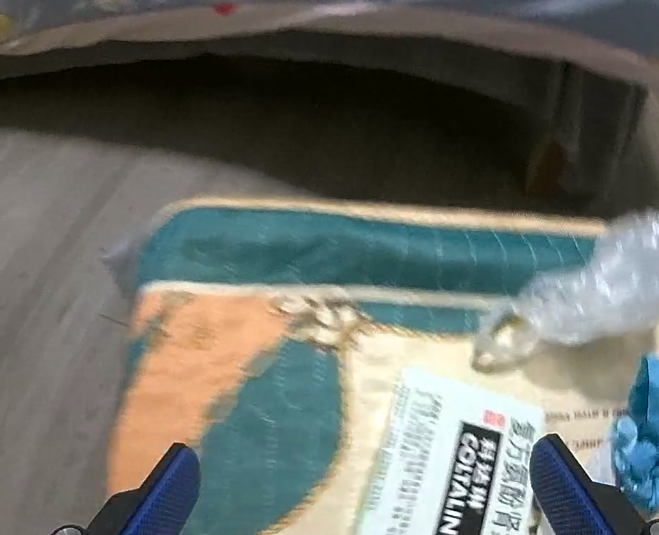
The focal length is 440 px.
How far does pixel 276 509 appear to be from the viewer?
0.168m

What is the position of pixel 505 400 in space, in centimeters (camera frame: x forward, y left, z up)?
(17.9, -8.0, -5.9)

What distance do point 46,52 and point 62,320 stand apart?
1.973 feet

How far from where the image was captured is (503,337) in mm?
215

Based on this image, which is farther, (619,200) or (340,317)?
(619,200)

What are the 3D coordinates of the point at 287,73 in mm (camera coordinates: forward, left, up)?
(783, 87, 377)

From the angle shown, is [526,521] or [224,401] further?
[224,401]

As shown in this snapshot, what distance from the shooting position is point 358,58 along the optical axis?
0.525 m

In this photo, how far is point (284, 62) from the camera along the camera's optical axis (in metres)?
0.810

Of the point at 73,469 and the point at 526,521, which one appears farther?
the point at 73,469

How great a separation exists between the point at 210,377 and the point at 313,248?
88mm

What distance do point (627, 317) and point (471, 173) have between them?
1.542 feet

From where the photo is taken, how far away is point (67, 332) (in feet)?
1.580

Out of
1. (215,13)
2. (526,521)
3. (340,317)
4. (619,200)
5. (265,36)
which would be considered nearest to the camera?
(526,521)

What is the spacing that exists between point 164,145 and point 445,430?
0.657 metres

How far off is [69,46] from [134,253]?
0.620 metres

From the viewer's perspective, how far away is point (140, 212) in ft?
1.926

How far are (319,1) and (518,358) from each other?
0.432 meters

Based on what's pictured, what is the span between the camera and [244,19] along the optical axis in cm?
48.0

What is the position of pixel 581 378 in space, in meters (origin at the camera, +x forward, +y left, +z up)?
(0.201, -0.136, -0.057)

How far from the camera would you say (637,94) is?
41.4 cm

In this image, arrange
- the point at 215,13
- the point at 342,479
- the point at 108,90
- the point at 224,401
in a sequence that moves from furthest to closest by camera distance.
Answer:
the point at 108,90 → the point at 215,13 → the point at 224,401 → the point at 342,479

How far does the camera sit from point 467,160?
64.0 cm
